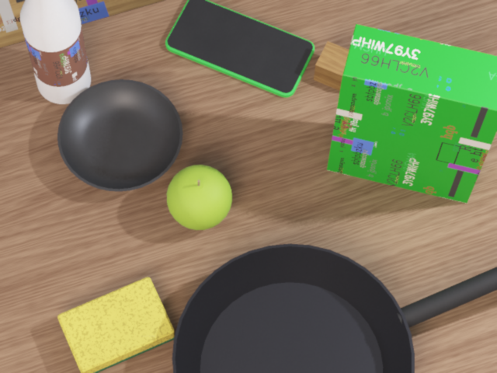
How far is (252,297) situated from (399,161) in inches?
8.18

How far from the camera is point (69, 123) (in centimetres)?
146.3

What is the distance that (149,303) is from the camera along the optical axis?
4.506 ft

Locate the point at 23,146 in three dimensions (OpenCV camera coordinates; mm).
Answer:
(-245, -44, 1471)

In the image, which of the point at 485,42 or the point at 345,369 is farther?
the point at 485,42

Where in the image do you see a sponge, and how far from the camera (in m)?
[116,326], 1.363 m

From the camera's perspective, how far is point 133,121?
1482 mm

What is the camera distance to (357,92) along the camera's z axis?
129.5 cm

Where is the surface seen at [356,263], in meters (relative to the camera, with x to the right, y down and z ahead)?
(0.110, 0.078, 1.374)

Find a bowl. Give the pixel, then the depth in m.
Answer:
[119,135], 1.474 m

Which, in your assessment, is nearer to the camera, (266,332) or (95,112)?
(266,332)

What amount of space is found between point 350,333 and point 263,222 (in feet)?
0.50

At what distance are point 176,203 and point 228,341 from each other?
0.497 ft

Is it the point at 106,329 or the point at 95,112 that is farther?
the point at 95,112

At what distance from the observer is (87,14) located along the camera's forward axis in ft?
7.79

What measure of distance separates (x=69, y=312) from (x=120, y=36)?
0.34m

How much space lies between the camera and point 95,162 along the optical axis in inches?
57.51

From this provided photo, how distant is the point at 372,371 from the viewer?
4.495 feet

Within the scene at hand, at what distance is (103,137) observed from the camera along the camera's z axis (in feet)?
4.83
